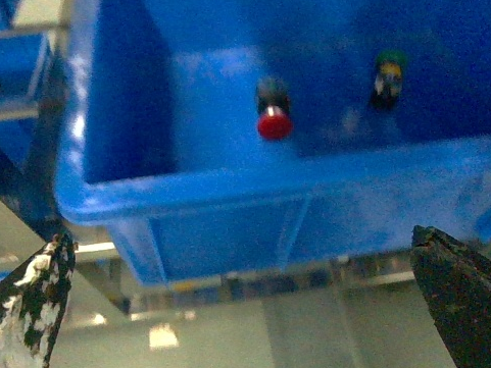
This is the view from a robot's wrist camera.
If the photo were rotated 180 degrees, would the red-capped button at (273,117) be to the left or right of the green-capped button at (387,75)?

right

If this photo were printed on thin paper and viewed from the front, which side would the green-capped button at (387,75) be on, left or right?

right

